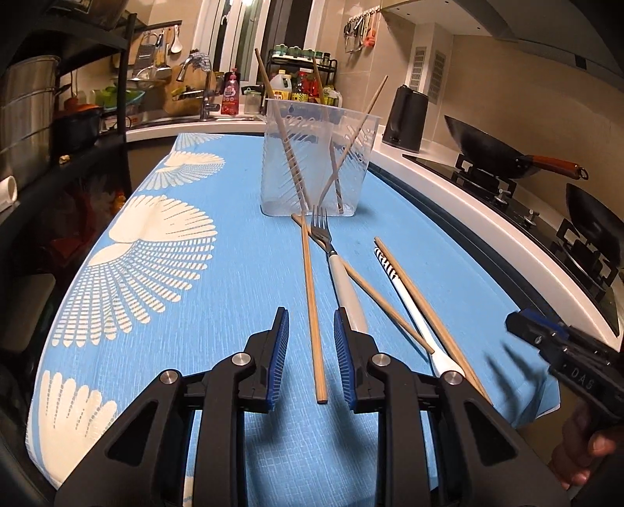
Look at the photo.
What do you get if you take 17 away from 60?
It's 43.
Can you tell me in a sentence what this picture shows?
A black gripper reaches over a blue-covered kitchen surface with chopsticks, a fork and a clear plastic container on it.
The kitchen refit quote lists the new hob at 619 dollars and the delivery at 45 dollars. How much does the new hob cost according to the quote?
The new hob costs 619 dollars.
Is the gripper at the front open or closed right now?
The gripper is open.
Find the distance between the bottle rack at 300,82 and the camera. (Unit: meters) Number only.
1.086
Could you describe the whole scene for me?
This is a kitchen with a surface covered in blue cloth with a pale fan-like pattern, holding loose chopsticks, a fork and a clear container with more chopsticks in it. A gas hob with dark pans is on the right, and a black shelf with pots stands on the left. A sink, bottles and hanging utensils can be seen at the back.
